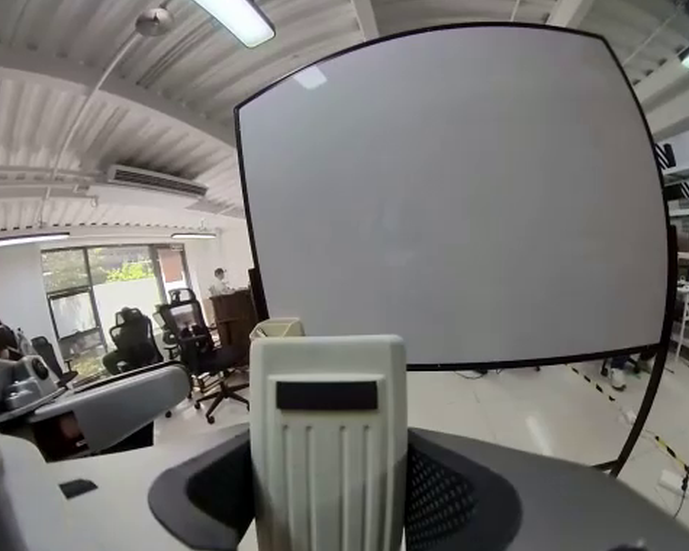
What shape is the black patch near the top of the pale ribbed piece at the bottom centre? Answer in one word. Rectangular
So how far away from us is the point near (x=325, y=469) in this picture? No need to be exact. about 0.06 m
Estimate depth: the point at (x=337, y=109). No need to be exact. about 0.50 m
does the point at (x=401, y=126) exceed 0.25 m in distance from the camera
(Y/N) Y
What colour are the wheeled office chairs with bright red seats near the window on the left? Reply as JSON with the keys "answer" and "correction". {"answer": "black", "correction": "The office chairs near the window are black and don't have bright red seats."}
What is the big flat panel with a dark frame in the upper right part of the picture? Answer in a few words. A blank whiteboard
